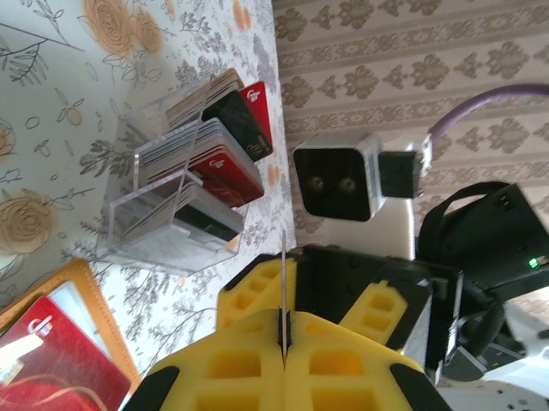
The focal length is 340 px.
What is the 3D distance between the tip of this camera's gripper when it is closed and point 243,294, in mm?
66

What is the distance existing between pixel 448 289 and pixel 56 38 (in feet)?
0.78

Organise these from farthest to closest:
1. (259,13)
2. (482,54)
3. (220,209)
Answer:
1. (482,54)
2. (259,13)
3. (220,209)

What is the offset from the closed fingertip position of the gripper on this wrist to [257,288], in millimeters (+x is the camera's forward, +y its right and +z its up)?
(71, -11, -7)

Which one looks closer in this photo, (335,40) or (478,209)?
(478,209)

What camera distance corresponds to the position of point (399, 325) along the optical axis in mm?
123

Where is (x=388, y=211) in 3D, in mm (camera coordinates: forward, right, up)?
(172, 57, -3)

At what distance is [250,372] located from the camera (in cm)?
7.0

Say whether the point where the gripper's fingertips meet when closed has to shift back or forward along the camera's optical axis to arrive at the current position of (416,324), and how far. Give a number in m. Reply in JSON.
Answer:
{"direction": "forward", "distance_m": 0.029}

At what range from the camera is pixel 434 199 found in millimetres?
672

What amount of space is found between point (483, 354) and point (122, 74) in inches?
13.10

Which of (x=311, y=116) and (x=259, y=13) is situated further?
(x=311, y=116)

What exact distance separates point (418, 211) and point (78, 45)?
25.64 inches

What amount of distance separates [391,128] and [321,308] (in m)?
0.58

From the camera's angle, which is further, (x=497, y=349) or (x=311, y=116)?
(x=311, y=116)

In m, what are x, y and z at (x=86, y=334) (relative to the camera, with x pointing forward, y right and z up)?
(0.162, -0.093, -0.063)

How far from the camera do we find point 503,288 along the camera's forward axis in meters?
0.21

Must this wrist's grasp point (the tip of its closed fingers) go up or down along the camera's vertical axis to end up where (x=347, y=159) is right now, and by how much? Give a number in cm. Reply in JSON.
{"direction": "up", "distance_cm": 5.6}

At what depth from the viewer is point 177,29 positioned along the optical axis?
0.963 feet

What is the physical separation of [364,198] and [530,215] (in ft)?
0.35

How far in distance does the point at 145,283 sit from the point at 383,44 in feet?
2.13

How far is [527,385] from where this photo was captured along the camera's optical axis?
11.44 inches

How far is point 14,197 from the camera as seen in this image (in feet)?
0.48

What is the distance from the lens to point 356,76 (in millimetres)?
687

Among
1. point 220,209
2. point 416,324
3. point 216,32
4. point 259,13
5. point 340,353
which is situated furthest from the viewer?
point 259,13

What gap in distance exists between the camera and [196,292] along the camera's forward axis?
0.30 meters

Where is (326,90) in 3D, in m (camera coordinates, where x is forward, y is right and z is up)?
(0.708, 0.104, 0.246)
